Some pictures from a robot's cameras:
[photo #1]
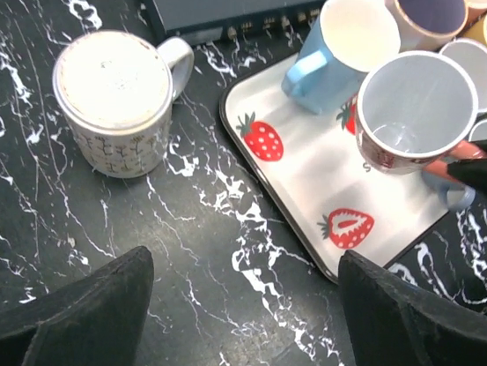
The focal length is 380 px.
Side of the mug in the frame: left.
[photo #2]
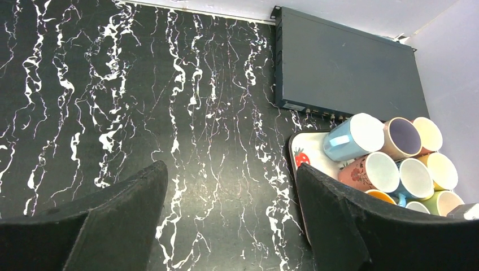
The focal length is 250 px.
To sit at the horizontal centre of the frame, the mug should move left.
